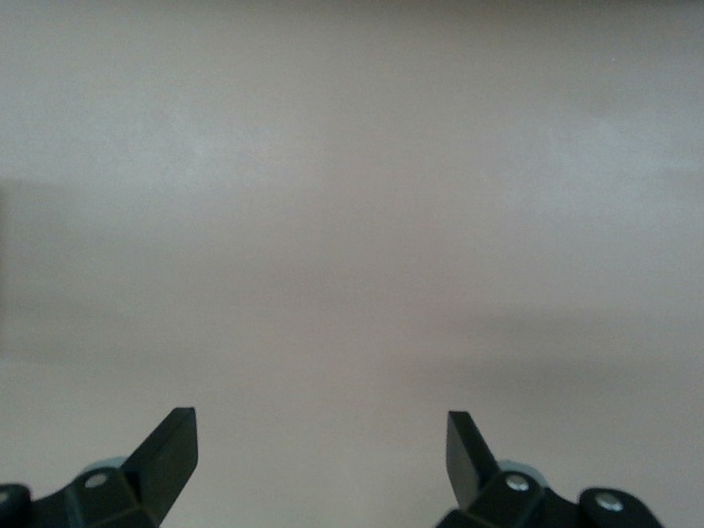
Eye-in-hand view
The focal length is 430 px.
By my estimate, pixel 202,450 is 61.0 cm from the camera.
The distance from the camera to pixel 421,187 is 56.2 cm.
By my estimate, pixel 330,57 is 54.4 cm from the camera.
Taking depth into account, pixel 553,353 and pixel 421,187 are 29.4 cm apart.
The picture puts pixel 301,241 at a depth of 57.2 cm.
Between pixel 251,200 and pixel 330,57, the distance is 21.1 cm.
